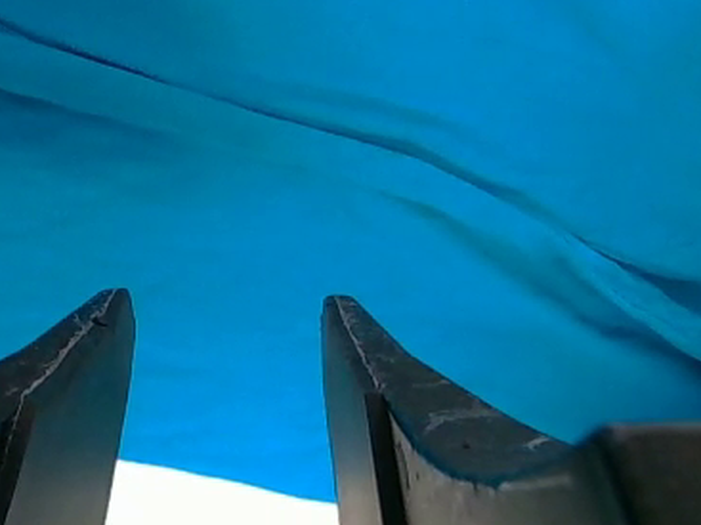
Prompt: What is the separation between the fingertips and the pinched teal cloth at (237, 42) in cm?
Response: Roughly 7.1 cm.

